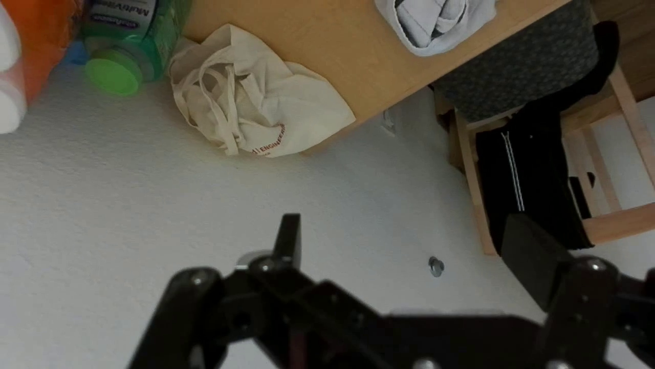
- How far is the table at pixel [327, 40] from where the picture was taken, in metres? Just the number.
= 0.626
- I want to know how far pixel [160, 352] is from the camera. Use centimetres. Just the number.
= 8.1
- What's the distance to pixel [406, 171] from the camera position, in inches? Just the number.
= 47.8
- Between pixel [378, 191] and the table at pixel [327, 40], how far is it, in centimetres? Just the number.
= 54.1
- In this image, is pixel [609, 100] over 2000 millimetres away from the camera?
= no
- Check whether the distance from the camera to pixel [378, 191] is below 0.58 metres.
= no
